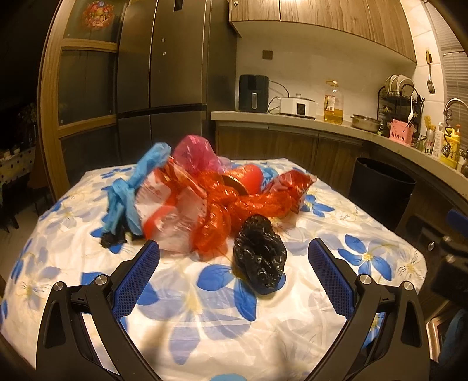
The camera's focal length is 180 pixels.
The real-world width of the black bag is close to 6.3 cm.
